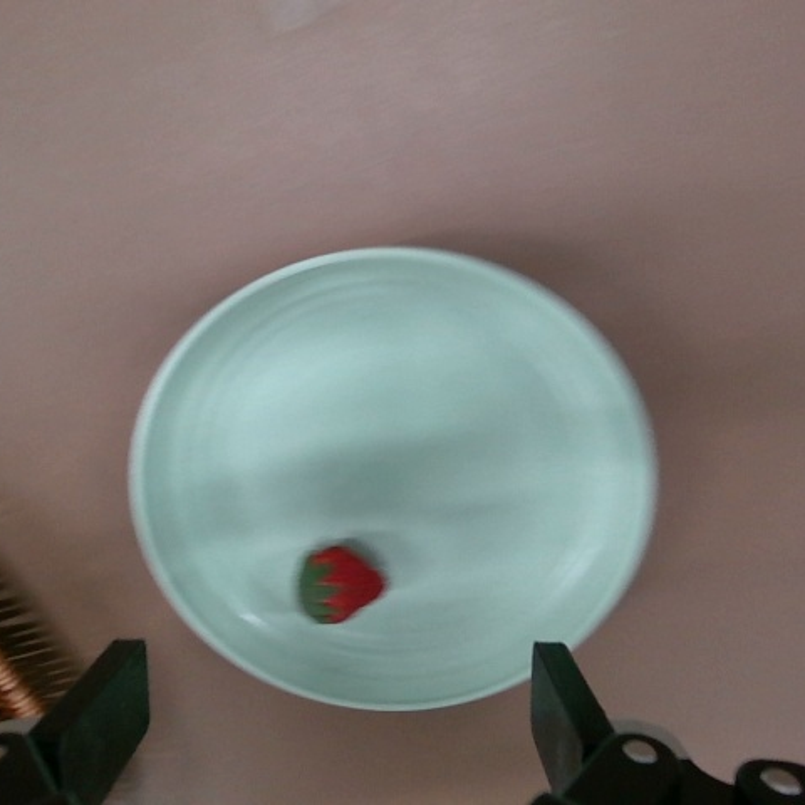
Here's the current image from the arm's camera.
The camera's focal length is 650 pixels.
- How far is the strawberry displaced sideways from the gripper fingers?
- left 6 millimetres
- Say the move that gets the fingers lined up with the plate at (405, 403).
- right 19 millimetres, up 56 millimetres
- Is the strawberry beyond where the jaws end up after a 210 millimetres advance along their pointing direction? (Y/N)
- N
- how far ahead of the gripper tips is the plate along its axis
- 97 millimetres
